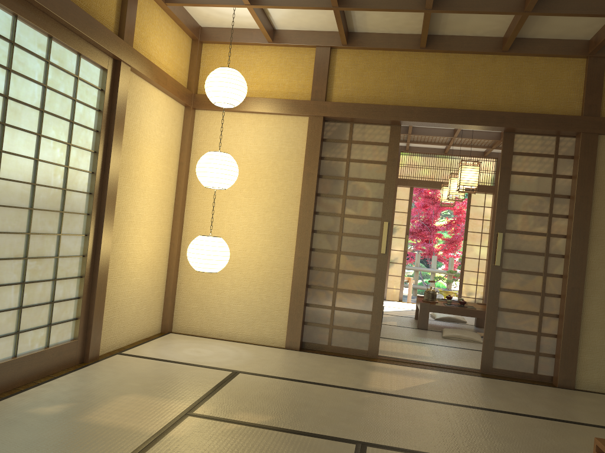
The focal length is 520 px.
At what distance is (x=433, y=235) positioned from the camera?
12933mm

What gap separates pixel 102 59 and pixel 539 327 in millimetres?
4252

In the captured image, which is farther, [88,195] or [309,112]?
[309,112]

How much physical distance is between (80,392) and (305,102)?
3.15 m

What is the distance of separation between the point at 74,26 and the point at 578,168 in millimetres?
4109

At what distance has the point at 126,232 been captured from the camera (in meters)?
4.26

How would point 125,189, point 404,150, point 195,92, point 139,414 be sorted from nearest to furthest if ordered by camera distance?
1. point 139,414
2. point 125,189
3. point 195,92
4. point 404,150

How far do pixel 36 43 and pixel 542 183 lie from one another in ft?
13.7

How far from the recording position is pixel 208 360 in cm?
422

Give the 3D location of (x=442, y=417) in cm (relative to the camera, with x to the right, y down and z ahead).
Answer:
(90, 123, 338)

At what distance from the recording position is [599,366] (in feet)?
14.9

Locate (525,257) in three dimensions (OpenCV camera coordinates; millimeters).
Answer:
(2036, 283, 4784)

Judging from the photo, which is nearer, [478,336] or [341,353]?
[341,353]

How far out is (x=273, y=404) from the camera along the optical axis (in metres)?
3.30

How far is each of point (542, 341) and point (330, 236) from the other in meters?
2.15

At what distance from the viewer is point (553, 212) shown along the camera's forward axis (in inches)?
187

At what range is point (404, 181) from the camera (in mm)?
10048

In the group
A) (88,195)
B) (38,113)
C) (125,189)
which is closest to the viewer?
(38,113)

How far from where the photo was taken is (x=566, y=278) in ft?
15.0

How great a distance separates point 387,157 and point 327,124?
26.2 inches

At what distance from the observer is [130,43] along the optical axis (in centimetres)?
396

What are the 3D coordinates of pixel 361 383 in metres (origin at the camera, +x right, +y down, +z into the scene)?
(0.45, 1.20, 4.00)

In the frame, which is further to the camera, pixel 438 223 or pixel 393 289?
pixel 438 223
